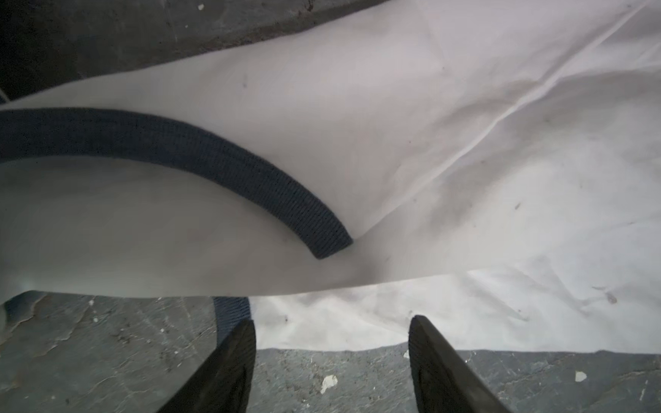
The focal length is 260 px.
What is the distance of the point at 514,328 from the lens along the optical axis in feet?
0.50

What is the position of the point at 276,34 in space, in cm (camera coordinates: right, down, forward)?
(-2.9, -8.5, 13.2)

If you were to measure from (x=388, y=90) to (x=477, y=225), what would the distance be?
0.08 meters

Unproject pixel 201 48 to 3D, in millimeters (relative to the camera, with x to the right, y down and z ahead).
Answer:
(-69, -79, 133)

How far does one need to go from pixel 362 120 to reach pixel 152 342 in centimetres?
16.7

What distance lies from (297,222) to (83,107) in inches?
4.52

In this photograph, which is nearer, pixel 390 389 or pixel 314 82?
pixel 314 82

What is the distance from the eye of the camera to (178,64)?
0.13 metres

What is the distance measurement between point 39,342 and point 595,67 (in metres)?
0.32

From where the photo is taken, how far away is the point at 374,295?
0.474 feet

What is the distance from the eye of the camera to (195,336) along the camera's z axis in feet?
0.50

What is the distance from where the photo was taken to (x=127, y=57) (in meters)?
0.13

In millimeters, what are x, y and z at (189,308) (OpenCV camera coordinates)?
(-81, 55, 150)

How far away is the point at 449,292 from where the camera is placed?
146 mm

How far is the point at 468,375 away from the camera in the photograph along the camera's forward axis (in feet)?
0.22

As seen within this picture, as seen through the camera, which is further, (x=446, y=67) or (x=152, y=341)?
(x=152, y=341)

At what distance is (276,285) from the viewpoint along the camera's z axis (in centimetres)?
13.7

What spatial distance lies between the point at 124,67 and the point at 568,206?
0.24 metres

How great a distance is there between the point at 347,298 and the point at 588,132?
140 millimetres

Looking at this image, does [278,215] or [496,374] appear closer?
[278,215]

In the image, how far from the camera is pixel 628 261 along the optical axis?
0.14 m
